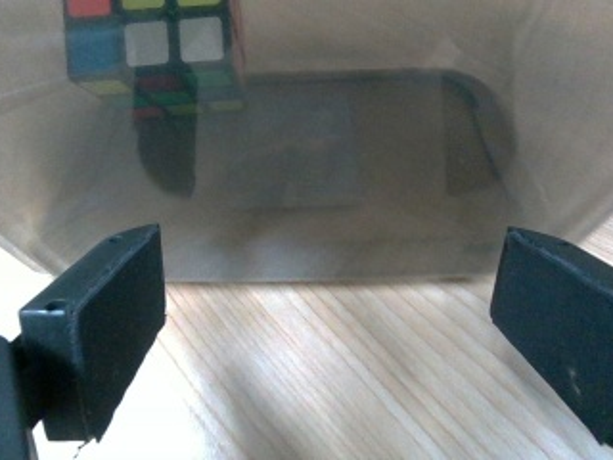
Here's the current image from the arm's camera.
- How far off is the box wall seen at (341, 144) from whoever took this picture? (Unit: centimeters)
= 8.9
- From this vantage point, how far off is the surface at (311, 35)? (Unit: centimeters)
= 6.8
- How far is the colour cube seen at (154, 45) from where the picture was taken? (Unit: centimeters)
= 6.8
- Camera-to-surface at (272, 129) range? (Unit: centimeters)
= 8.5
